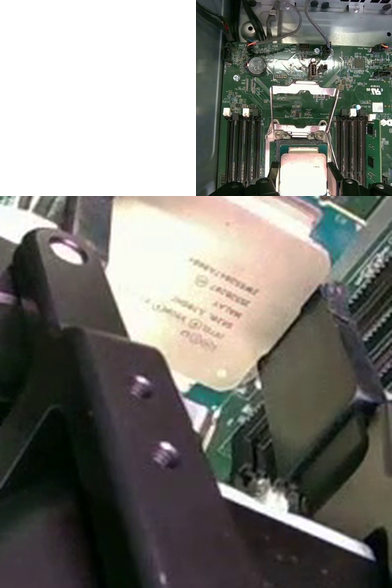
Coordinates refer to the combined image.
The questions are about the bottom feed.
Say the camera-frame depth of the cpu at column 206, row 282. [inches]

5.8in.

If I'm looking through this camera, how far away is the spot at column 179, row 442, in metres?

0.082m.

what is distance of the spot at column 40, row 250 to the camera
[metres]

0.107m.

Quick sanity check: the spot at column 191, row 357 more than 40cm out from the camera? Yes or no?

No.

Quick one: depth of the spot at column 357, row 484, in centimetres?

11.6cm.

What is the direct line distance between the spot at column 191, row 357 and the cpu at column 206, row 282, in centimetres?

1.7cm.

